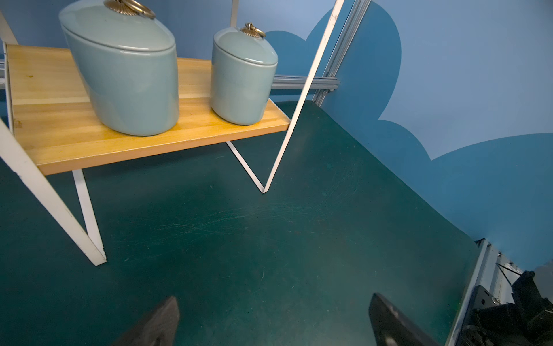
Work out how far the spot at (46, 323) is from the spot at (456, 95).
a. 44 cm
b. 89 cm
b
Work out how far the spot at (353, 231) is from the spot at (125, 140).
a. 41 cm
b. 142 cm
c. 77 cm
a
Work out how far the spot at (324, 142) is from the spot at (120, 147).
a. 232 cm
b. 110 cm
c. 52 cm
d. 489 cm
c
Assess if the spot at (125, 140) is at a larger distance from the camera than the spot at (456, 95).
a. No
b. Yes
a
